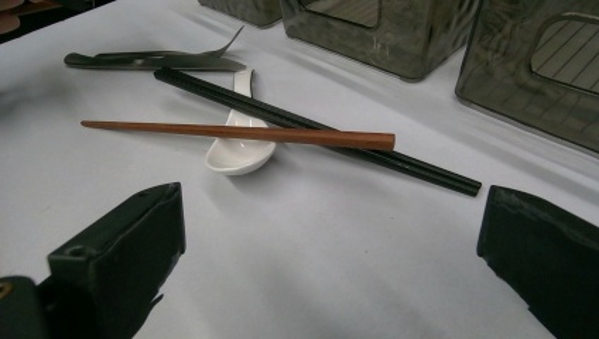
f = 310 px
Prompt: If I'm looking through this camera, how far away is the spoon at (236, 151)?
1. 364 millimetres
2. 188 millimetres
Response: 2.

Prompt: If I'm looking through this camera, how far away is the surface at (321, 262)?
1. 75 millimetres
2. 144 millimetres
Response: 2.

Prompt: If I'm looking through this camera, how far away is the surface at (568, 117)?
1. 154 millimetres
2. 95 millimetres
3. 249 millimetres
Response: 1.

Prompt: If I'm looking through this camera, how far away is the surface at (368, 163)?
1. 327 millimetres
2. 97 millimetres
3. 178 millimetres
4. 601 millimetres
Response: 3.

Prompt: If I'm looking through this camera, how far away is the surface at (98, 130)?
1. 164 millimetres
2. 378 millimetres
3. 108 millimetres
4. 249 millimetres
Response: 4.

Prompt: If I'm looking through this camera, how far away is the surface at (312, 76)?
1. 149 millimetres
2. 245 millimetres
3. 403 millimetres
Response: 2.

